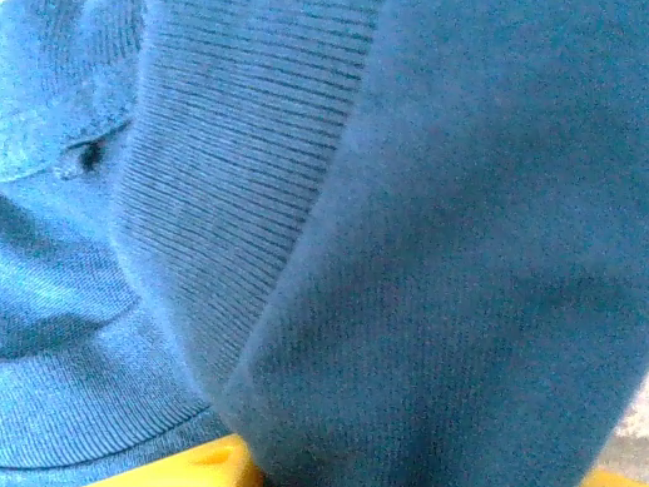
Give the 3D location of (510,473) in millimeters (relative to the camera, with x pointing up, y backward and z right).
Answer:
(-27, -54, 21)

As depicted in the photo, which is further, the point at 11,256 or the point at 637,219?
the point at 11,256

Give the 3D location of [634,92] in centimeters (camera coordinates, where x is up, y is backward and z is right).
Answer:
(1.7, -5.2, 3.4)

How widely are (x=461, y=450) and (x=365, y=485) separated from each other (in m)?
0.01

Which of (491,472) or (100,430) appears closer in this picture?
(491,472)

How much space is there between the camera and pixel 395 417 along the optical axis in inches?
2.35

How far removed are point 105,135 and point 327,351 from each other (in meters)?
0.07

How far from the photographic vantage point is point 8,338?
0.12 meters

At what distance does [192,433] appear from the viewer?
10.7 centimetres

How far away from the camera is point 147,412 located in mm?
111

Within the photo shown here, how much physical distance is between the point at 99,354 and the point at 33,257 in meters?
0.03

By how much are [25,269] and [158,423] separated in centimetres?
4.9

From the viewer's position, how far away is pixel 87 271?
11.4cm

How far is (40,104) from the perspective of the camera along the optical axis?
0.351 ft

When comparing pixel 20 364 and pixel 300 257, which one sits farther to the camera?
pixel 20 364

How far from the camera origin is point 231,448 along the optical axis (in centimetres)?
8.0

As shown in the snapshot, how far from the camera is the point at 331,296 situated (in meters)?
0.06

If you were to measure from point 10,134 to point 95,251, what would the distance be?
31 mm

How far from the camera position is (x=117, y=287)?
11.2 centimetres

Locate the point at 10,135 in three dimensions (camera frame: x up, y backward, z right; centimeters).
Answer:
(2.4, -11.0, -6.9)

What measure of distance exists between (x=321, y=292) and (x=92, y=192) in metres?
0.07
